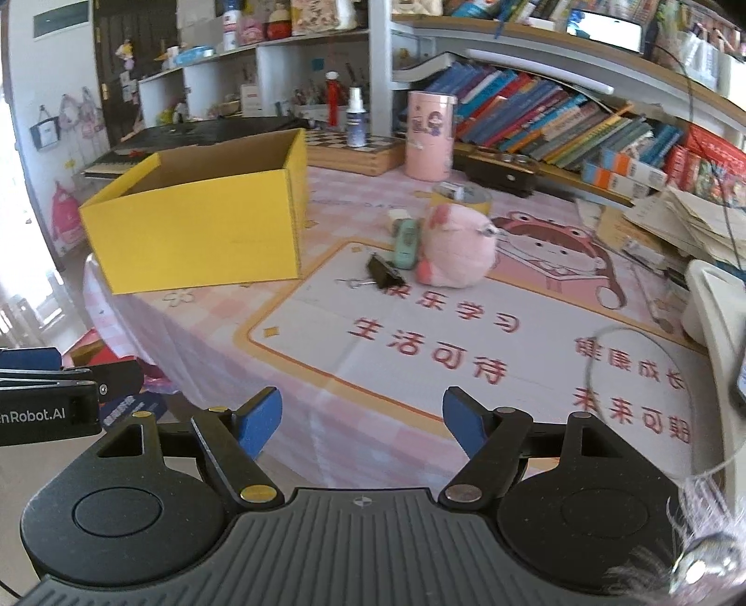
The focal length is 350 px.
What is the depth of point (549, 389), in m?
0.246
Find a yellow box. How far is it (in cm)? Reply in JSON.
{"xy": [218, 213], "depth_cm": 30.1}
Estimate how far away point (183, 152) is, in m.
0.440
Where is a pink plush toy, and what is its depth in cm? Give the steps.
Position in the image: (457, 240)
Edge pixels: (452, 287), (464, 206)
Size in the image = sqrt((464 - 452)^2 + (287 - 206)^2) = 82 px
True size ≈ 7.9 cm
Depth = focal length * true size / size in the image = 350 * 7.9 / 82 = 33.7 cm
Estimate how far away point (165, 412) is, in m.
1.059
